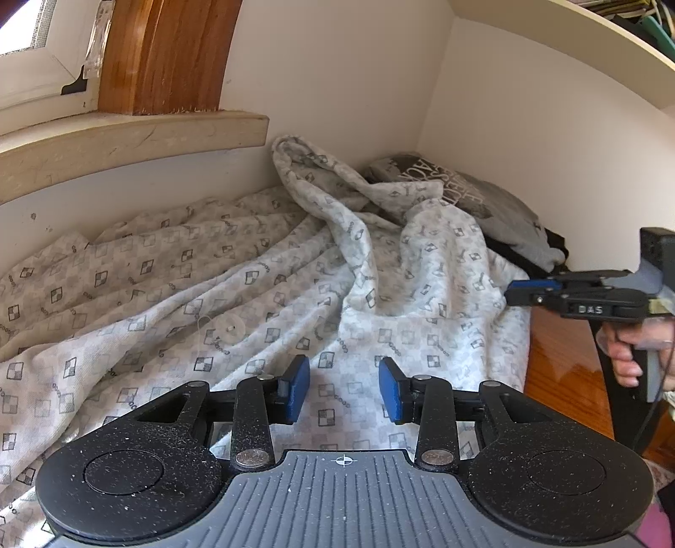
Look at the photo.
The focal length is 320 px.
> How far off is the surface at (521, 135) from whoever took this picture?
Its depth is about 557 mm.
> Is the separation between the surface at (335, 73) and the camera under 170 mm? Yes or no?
no
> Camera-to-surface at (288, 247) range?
Looks like 241 mm.
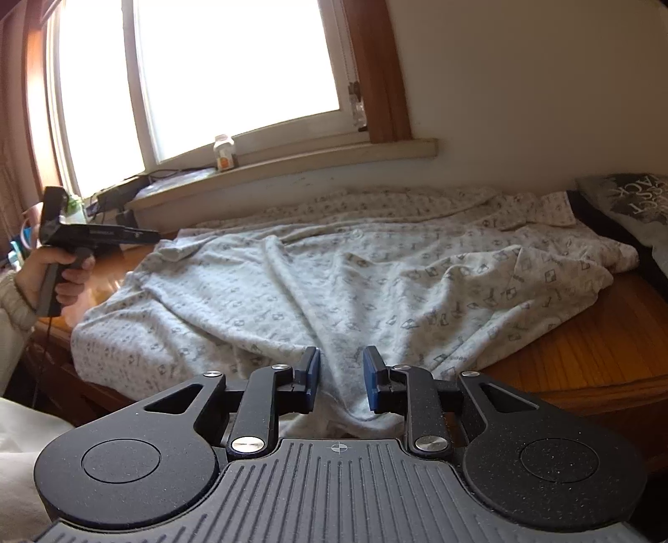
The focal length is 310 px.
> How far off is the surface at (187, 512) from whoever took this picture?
Its depth is about 36 mm.
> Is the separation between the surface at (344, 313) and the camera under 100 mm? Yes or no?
no
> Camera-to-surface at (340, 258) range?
Looks like 344 mm.
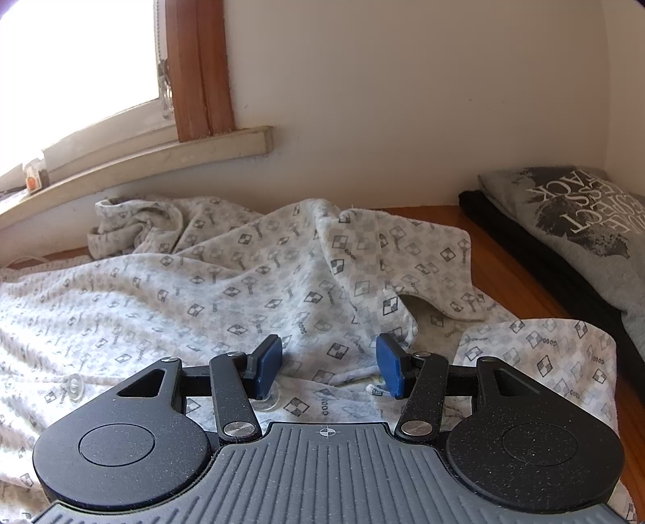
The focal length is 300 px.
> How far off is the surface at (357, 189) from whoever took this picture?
Its depth is about 356 mm.
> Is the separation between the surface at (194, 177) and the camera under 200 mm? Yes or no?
no
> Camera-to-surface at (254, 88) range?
Looks like 282 mm.
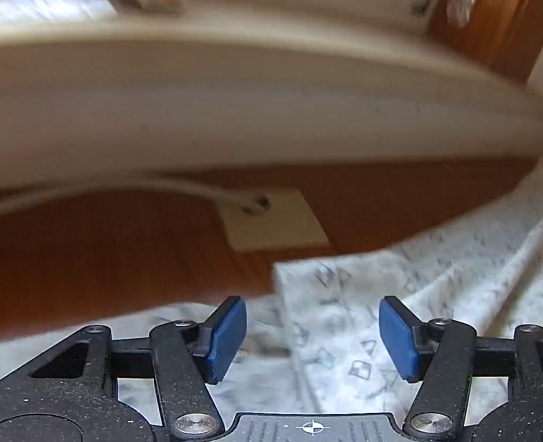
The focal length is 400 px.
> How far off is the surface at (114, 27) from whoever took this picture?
Its depth is about 173 mm.
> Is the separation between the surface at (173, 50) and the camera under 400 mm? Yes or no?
yes
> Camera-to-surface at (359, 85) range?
Looks like 257 mm.
